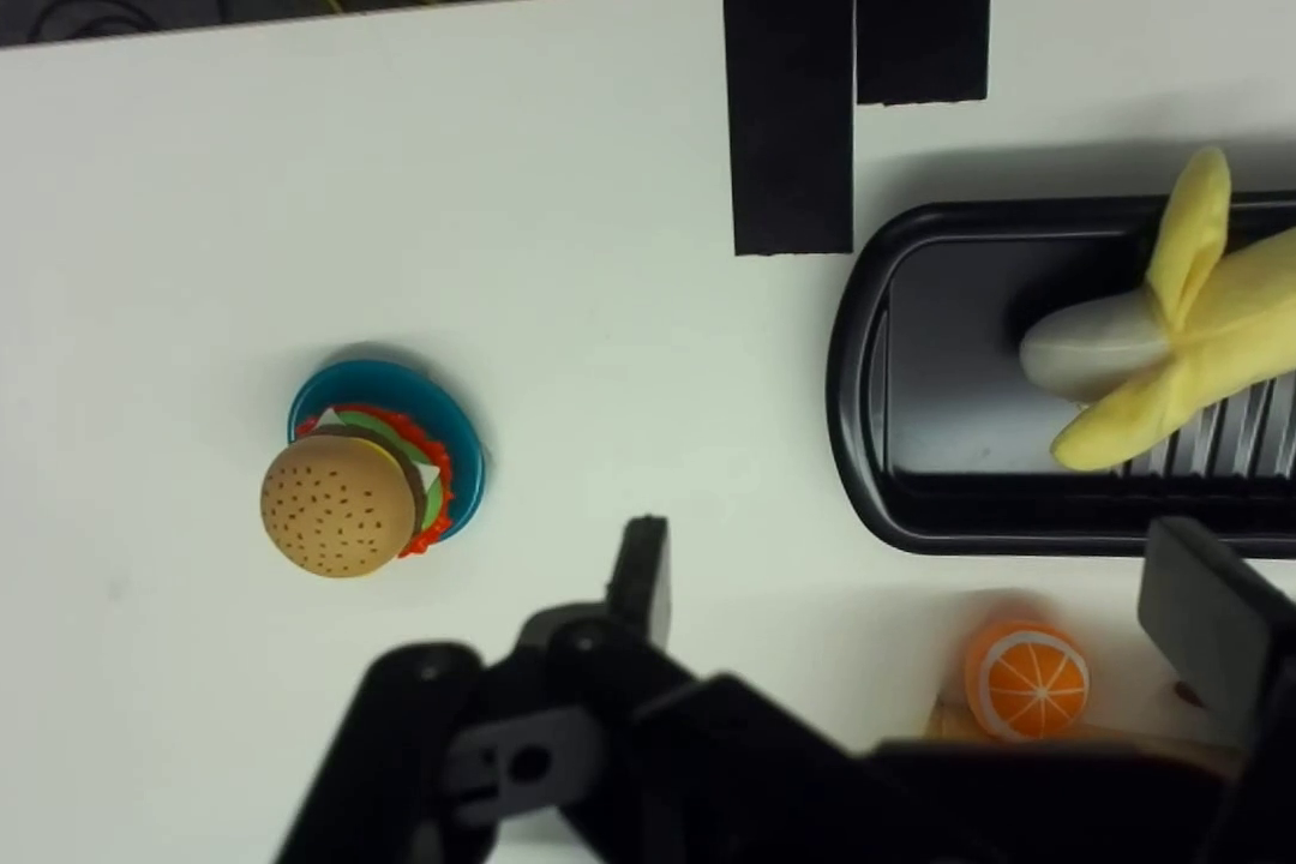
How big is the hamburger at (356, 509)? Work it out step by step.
Real size ≈ 7.7 cm
Edge pixels: (356, 405), (356, 575)
Size in the image = 575 − 405 = 170 px
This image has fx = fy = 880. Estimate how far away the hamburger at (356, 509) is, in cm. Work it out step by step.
Distance from the camera = focal length × real size ÷ size in the image = 880 × 7.7 ÷ 170 = 39.9 cm
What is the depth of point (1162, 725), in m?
0.448
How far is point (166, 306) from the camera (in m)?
0.418
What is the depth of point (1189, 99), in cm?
33.8
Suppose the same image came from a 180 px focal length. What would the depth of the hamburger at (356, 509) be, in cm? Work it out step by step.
Distance from the camera = focal length × real size ÷ size in the image = 180 × 7.7 ÷ 170 = 8.2 cm
